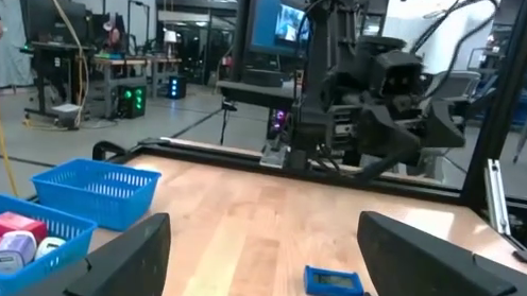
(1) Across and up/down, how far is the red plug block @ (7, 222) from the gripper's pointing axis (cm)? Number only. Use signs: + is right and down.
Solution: (-25.2, 12.9)
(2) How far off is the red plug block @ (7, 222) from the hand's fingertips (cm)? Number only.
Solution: 36.2
